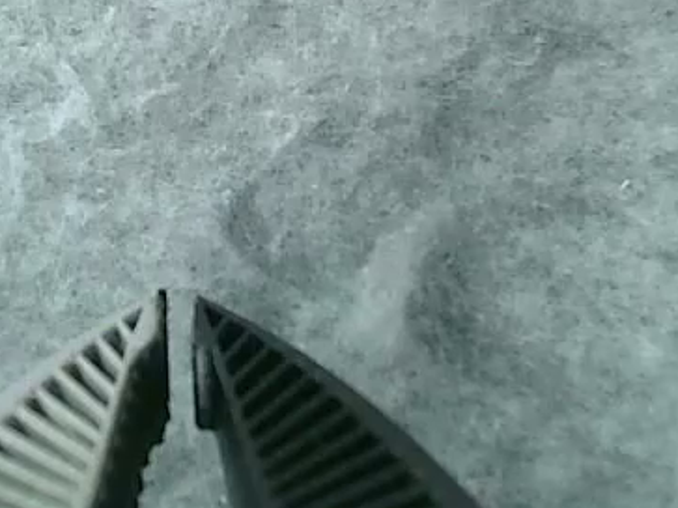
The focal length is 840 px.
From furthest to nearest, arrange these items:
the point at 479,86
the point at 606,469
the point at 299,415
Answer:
1. the point at 479,86
2. the point at 606,469
3. the point at 299,415

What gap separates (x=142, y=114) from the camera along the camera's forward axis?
0.163m

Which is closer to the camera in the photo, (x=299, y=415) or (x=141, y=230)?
(x=299, y=415)

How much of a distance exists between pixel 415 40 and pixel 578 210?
4.6cm

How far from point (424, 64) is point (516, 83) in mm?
18

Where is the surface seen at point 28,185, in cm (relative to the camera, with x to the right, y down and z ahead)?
(-6.0, -1.3, 15.8)

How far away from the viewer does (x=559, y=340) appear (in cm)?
15.6

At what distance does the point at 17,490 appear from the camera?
0.292 feet

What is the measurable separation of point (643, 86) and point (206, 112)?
3.40 inches

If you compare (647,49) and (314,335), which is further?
(647,49)

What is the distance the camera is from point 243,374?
0.113 meters

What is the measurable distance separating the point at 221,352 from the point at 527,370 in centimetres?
5.9

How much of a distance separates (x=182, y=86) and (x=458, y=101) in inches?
2.17

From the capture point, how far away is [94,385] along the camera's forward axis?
0.108 m

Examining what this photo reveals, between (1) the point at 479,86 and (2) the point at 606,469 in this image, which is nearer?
(2) the point at 606,469

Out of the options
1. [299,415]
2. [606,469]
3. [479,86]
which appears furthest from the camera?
[479,86]

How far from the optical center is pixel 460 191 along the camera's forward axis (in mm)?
163

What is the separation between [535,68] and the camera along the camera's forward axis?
0.563 feet

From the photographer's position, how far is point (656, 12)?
0.176m

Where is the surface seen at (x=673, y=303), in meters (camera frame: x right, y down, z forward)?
(0.060, 0.009, 0.159)

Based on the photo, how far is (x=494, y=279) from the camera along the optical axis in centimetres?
15.8

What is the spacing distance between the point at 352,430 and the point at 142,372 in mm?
31

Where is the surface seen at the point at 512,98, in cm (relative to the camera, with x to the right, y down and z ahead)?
(3.4, -3.1, 16.9)
